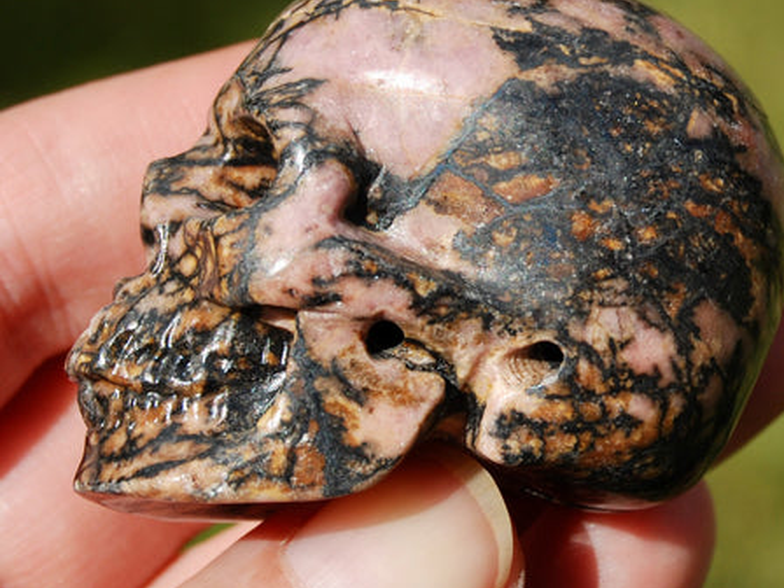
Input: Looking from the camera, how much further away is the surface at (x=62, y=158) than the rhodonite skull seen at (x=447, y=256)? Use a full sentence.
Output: Measured from the camera, the surface at (x=62, y=158) sits behind the rhodonite skull seen at (x=447, y=256) by 3.8 centimeters.
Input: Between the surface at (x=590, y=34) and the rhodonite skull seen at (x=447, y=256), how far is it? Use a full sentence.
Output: The Euclidean distance from the rhodonite skull seen at (x=447, y=256) to the surface at (x=590, y=34) measures 1.9 centimeters.
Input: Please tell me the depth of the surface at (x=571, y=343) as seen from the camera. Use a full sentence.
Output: The camera sees the surface at (x=571, y=343) at a depth of 11.4 centimeters.
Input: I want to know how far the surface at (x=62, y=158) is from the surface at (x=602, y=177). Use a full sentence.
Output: The 3D distance between the surface at (x=62, y=158) and the surface at (x=602, y=177) comes to 5.8 centimeters.
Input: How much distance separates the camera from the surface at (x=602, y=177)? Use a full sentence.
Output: From the lens, the surface at (x=602, y=177) is about 11.5 centimeters away.
